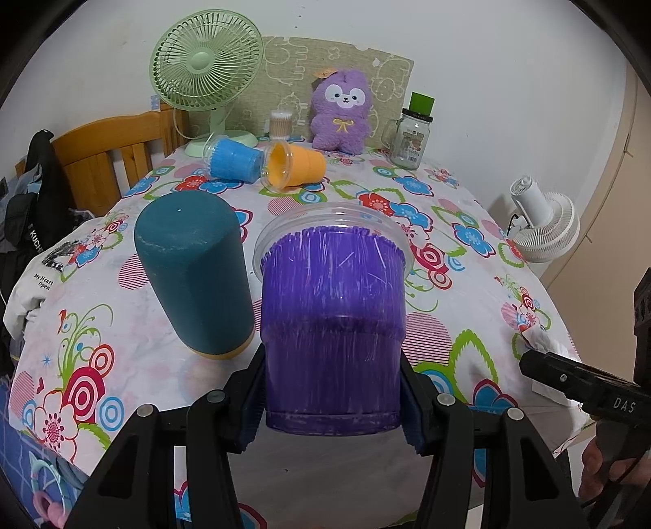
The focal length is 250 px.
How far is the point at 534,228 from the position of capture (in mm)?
582

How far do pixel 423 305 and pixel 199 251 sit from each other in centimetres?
20.4

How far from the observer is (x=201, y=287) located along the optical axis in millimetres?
111

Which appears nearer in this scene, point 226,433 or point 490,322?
point 226,433

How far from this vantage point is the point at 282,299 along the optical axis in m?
0.088

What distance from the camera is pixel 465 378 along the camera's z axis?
0.181 metres

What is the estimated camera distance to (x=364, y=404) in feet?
0.245

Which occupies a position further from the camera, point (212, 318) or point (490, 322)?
point (490, 322)

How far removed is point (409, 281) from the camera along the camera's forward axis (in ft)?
0.831

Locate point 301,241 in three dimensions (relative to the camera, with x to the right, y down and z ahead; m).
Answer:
(-0.010, -0.016, 0.092)

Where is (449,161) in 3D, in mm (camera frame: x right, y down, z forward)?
(374, -374, 633)

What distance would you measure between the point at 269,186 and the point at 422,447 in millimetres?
370

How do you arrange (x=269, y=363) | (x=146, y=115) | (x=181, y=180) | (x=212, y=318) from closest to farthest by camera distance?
1. (x=269, y=363)
2. (x=212, y=318)
3. (x=181, y=180)
4. (x=146, y=115)

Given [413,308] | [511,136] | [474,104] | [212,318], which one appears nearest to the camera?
[212,318]

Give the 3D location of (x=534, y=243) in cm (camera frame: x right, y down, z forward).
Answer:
(64.8, -12.7, 57.5)

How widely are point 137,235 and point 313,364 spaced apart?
4.08 inches

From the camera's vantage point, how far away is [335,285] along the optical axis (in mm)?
84

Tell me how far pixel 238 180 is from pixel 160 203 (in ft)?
0.925

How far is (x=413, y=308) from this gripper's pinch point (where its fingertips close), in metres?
0.128

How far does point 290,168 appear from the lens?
30.7cm

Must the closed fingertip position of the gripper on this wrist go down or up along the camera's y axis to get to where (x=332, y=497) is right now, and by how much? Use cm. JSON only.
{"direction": "down", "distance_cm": 9.7}

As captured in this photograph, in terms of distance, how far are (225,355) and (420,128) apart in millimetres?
551

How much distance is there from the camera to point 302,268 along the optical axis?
8.8 cm

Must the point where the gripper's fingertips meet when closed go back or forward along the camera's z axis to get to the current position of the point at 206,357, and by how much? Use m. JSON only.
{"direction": "forward", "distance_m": 0.034}

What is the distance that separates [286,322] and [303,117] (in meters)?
0.633

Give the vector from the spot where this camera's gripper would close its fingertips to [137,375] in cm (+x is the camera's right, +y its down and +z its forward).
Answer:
(-14.4, 3.5, 1.0)

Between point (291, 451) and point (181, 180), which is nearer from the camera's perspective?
point (291, 451)
